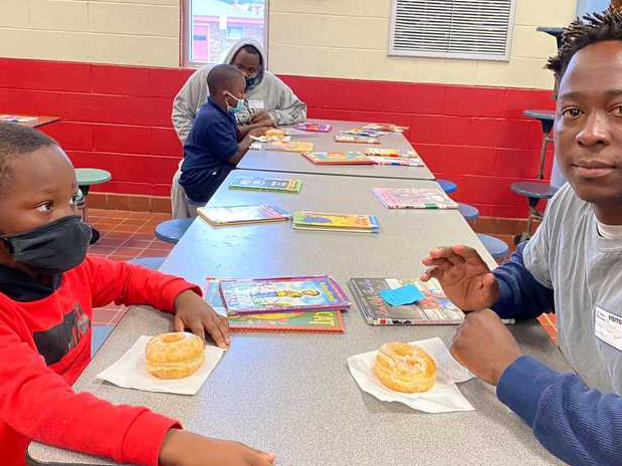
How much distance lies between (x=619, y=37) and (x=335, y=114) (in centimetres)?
433

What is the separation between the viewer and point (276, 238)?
208 cm

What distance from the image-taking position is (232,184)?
2771 mm

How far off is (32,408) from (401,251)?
1.23 m

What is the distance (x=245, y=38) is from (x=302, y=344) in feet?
13.3

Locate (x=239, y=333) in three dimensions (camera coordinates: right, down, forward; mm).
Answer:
(-150, 212, 1409)

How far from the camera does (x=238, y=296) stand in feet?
5.13

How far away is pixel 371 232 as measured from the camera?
7.21ft

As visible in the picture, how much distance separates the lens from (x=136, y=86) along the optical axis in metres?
5.46

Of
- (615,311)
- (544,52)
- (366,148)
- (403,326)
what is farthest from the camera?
(544,52)

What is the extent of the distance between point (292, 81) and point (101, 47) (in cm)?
154

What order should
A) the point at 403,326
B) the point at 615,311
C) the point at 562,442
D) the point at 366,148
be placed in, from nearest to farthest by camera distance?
the point at 562,442
the point at 615,311
the point at 403,326
the point at 366,148

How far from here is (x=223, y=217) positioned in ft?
7.33

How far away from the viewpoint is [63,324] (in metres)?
1.32

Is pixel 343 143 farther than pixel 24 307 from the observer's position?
Yes

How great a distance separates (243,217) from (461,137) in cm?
361

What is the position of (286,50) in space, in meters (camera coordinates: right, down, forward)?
(-0.19, -1.45, 5.39)

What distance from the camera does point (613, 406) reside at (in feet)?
3.14

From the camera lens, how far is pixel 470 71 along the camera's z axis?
5368 millimetres

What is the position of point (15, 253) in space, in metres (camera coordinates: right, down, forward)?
(-0.52, 0.04, 1.19)

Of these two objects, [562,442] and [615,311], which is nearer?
[562,442]

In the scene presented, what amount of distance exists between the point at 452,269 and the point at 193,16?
4513mm
